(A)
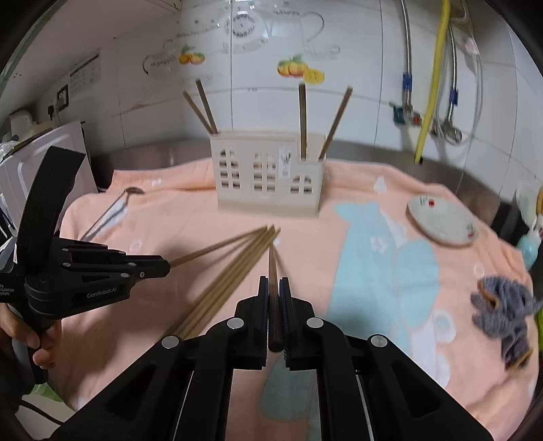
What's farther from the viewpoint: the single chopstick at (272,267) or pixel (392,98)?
Pixel (392,98) lies farther out.
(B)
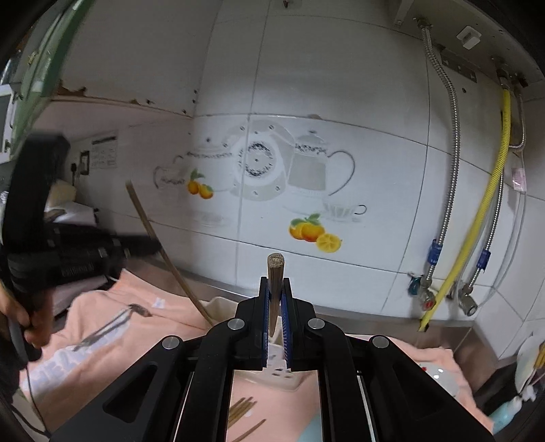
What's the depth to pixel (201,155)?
I'd estimate 385 millimeters.
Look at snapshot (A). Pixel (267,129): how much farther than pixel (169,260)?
148 millimeters behind.
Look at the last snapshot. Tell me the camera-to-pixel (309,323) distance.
Estimated at 77 millimeters.
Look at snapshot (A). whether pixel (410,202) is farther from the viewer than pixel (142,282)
yes
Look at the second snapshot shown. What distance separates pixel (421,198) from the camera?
I'd say 305 millimeters.
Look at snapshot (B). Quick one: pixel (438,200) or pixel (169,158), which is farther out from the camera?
The more distant is pixel (169,158).
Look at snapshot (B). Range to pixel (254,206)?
390 millimeters.
